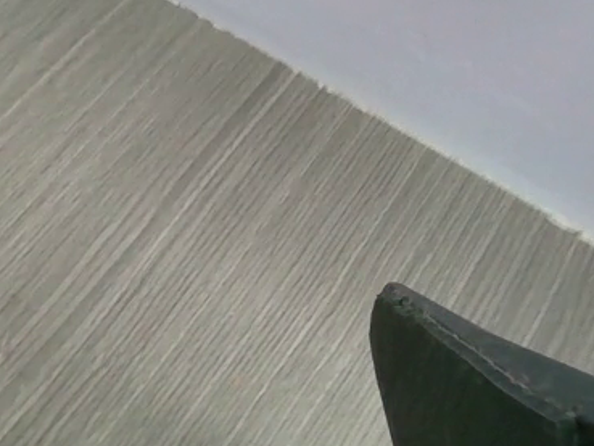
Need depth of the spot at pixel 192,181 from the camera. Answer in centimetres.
about 28.8cm
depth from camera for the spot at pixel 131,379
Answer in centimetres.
about 24.6cm
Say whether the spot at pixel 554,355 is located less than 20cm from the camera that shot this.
no
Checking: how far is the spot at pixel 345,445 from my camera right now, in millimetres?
about 250mm
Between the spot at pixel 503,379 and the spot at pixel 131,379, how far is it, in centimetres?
about 17.6cm
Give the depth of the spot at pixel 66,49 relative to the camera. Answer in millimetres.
about 309mm
